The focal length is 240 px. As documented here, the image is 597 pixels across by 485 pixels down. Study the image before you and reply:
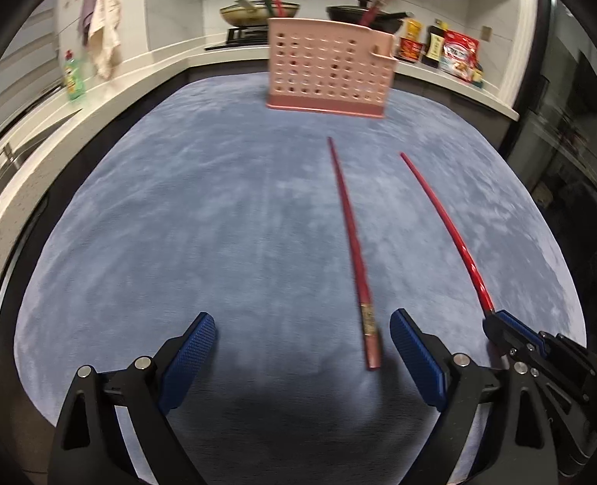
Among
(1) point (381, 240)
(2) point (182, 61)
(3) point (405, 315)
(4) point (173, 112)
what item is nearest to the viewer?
(3) point (405, 315)

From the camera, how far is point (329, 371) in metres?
0.114

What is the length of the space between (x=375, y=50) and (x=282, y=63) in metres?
0.131

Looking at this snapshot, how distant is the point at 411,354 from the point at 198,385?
108 mm

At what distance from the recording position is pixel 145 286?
0.135 metres

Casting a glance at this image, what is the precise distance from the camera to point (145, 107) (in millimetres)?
386

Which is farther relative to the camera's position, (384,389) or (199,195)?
(199,195)

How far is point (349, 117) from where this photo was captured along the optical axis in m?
0.309

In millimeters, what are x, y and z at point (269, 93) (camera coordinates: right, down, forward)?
(-42, -220, 299)

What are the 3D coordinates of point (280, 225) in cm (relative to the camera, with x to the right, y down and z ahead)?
(-1.3, -1.3, 17.3)

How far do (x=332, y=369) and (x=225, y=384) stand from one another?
59 millimetres

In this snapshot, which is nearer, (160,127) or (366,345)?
(366,345)

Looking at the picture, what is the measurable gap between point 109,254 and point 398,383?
225 mm

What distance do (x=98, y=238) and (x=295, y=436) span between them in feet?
0.696

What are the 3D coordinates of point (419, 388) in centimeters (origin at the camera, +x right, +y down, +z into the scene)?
(4.8, 5.8, 7.3)

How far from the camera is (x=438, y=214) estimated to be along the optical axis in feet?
0.641

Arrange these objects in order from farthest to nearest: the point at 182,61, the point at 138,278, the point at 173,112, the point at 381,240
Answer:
1. the point at 182,61
2. the point at 173,112
3. the point at 381,240
4. the point at 138,278

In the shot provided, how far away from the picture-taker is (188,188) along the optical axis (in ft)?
0.632

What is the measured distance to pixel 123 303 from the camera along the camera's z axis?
12.5cm

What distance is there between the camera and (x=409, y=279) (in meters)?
0.152

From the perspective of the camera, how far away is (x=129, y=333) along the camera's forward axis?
4.49 inches

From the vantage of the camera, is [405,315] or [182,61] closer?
[405,315]

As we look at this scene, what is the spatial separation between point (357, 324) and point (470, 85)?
115.1 centimetres
